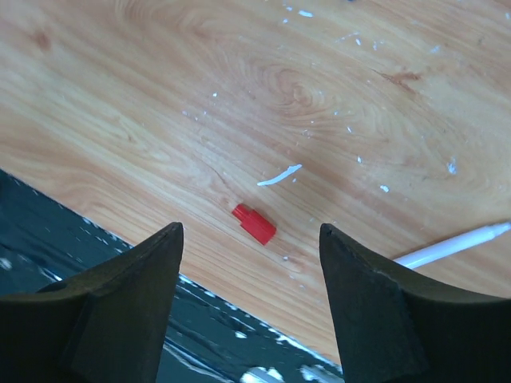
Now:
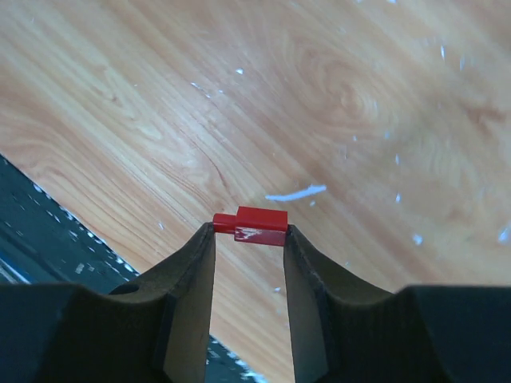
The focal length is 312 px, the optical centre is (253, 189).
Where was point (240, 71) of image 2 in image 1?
[215, 94]
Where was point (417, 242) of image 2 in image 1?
[385, 191]
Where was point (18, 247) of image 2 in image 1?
[80, 271]
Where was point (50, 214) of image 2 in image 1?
[99, 239]
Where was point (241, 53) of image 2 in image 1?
[212, 81]
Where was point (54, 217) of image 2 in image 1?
[103, 241]
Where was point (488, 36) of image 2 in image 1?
[387, 22]
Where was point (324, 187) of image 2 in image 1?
[300, 165]
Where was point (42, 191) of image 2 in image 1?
[90, 223]
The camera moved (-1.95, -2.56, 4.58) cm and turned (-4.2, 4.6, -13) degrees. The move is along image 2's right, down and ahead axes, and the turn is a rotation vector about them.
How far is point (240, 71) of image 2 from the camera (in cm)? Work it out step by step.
Same point in image 1: (215, 94)
Lens distortion: small
Without the rotation = (215, 94) rotated by (4.2, -4.6, 13) degrees = (214, 58)
Disparity in x = 214 − 240 = -26 px
Pixels from centre = 214 − 253 = -39 px
Depth = (focal length × move right − pixels from centre × move ahead) ÷ disparity = (312 × (-1.95) − (-39) × 4.58) ÷ (-26) = (-608.4 − (-178.62)) ÷ (-26) = -429.78 ÷ (-26) = 16.5 cm
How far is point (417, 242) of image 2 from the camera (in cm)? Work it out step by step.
Same point in image 1: (385, 191)
Lens distortion: small
Without the rotation = (385, 191) rotated by (4.2, -4.6, 13) degrees = (355, 195)
Disparity in x = 355 − 417 = -62 px
Pixels from centre = 355 − 253 = 102 px
Depth = (focal length × move right − pixels from centre × move ahead) ÷ disparity = (312 × (-1.95) − 102 × 4.58) ÷ (-62) = (-608.4 − 467.16) ÷ (-62) = -1075.56 ÷ (-62) = 17.3 cm
